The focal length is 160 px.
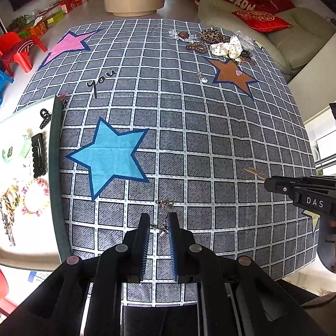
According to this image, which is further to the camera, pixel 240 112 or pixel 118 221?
pixel 240 112

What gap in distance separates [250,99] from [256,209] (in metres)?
0.234

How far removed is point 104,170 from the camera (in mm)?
222

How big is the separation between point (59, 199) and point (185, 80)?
314mm

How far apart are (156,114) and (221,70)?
21.4cm

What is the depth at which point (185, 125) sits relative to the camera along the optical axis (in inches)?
10.14

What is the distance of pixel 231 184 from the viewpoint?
0.241m

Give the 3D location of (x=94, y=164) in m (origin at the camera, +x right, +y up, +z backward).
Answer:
(-0.111, 0.007, -0.223)

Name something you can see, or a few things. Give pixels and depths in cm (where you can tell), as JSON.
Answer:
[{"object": "dark green strip", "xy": [54, 165], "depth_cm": 19.5}, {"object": "sofa", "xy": [299, 39]}, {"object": "gold chain", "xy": [8, 214]}, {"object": "orange star", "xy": [231, 75], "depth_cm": 31.6}, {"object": "small silver earring", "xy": [202, 76], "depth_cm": 29.6}, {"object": "checked cloth", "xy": [209, 142], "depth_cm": 25.5}]

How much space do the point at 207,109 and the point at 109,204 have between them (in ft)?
0.746

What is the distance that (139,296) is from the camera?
17.4 cm

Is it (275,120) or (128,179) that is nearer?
(128,179)

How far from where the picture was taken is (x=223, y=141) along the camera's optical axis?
260mm

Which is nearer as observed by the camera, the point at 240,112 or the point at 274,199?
the point at 274,199

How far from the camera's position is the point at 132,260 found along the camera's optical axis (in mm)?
69

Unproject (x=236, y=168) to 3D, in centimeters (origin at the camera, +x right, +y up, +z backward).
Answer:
(11.3, 0.0, -24.9)

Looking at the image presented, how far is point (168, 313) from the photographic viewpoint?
16.6 centimetres

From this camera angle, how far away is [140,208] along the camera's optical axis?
0.215 metres
